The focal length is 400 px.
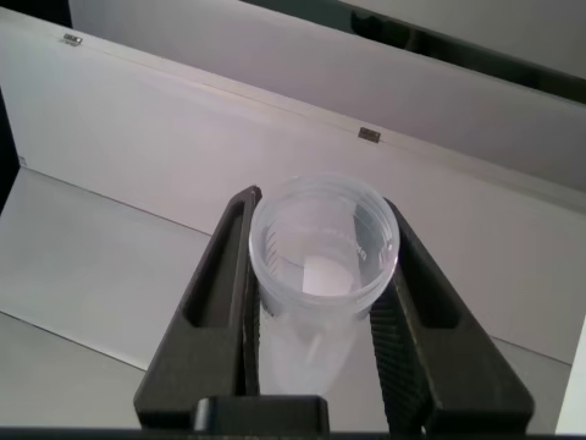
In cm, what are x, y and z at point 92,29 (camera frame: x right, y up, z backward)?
(-54.4, 51.4, -103.0)

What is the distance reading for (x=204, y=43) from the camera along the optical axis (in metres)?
1.000

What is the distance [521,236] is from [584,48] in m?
0.827

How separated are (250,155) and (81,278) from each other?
0.571 m

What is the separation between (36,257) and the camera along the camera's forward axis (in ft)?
3.354

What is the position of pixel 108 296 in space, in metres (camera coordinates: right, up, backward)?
(-0.487, -0.201, -1.011)

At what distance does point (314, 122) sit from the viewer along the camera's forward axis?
2.667ft

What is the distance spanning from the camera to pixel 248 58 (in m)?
0.999

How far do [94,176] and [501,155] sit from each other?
3.392 feet

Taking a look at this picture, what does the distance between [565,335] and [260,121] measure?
0.874m

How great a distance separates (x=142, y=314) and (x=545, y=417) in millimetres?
1030

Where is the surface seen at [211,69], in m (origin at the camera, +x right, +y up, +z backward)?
(-0.215, 0.397, -1.025)

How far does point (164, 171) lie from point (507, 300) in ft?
2.865

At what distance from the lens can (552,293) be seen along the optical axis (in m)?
0.913

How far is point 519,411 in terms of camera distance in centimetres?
6.5

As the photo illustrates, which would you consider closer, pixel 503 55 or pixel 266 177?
pixel 266 177

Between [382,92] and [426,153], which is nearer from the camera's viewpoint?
[426,153]

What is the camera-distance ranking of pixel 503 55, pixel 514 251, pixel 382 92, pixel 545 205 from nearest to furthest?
pixel 545 205
pixel 514 251
pixel 382 92
pixel 503 55

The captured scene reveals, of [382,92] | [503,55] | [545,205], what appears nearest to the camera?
[545,205]

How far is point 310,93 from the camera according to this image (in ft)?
3.316

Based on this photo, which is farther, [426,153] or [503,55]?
[503,55]

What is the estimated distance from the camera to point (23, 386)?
0.921 metres

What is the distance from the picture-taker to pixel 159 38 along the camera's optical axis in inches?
39.85
